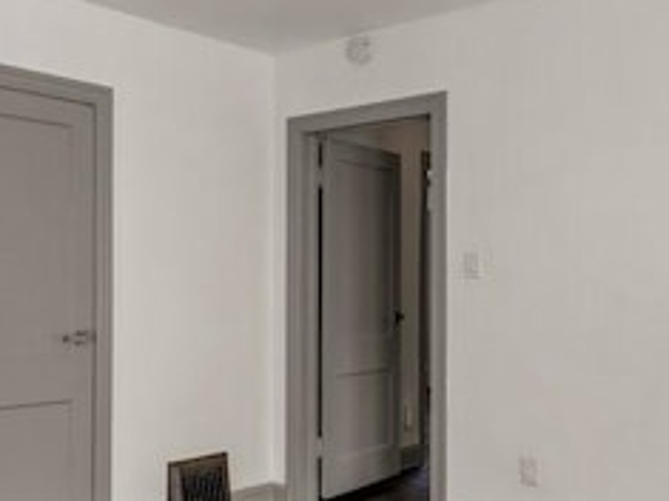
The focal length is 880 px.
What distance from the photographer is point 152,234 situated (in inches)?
171

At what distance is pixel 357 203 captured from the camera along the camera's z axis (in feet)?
17.4

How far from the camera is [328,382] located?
5.02 meters

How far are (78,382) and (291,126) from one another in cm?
189

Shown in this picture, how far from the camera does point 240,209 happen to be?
484cm

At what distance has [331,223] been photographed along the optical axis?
5.09 meters

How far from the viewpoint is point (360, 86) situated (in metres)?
4.70

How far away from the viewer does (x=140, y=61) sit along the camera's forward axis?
4.35 metres

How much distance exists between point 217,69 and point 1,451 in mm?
2262

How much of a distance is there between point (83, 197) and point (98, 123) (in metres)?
0.36

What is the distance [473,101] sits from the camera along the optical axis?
4.28m

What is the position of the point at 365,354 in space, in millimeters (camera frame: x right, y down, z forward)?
(181, 635, 5347)

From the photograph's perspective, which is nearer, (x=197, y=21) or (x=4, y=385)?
(x=4, y=385)

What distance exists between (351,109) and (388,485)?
7.69ft

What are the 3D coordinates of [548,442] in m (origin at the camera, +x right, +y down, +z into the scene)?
(0.95, 0.86, 3.98)

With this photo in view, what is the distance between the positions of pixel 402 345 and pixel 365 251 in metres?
0.73

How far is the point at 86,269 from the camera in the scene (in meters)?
4.04

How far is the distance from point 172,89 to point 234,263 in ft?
3.22

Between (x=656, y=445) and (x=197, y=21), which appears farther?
(x=197, y=21)

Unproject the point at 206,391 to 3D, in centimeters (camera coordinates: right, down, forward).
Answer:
(-68, 75, 460)
